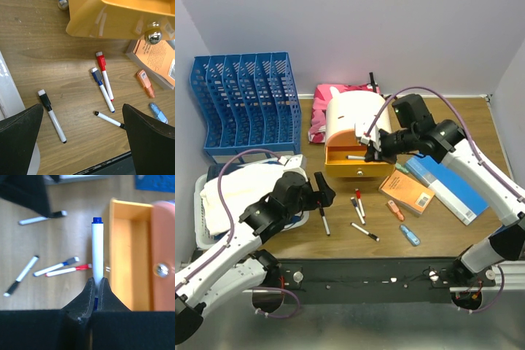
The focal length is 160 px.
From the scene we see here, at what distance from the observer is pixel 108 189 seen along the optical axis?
1.406ft

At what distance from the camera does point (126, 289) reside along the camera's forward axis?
31.8 centimetres

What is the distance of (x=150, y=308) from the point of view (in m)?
0.324

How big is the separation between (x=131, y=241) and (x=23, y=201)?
0.207m

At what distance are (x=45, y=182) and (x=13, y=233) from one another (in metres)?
0.237

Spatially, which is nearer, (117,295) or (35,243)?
(117,295)

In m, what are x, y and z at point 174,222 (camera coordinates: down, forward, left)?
(-0.054, 0.201, -0.116)

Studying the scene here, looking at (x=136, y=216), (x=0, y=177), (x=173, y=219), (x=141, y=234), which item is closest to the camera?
(x=0, y=177)

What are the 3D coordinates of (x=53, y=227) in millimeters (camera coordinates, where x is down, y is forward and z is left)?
(-85, 406, 82)

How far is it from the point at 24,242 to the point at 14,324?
0.389 meters

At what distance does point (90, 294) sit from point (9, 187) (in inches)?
6.89

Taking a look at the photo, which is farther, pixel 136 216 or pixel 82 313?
pixel 136 216

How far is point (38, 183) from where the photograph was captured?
0.193 metres

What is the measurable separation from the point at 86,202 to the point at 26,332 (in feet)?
1.386

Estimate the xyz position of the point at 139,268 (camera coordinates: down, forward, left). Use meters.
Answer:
(0.012, 0.324, -0.108)

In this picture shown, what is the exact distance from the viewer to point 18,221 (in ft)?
1.297

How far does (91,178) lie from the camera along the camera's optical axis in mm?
405

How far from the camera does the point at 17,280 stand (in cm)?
38.5

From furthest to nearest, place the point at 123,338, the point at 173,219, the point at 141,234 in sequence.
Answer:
1. the point at 141,234
2. the point at 173,219
3. the point at 123,338

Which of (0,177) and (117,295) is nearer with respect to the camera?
(0,177)

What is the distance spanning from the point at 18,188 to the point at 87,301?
0.177 metres

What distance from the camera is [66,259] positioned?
406 millimetres

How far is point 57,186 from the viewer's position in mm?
411
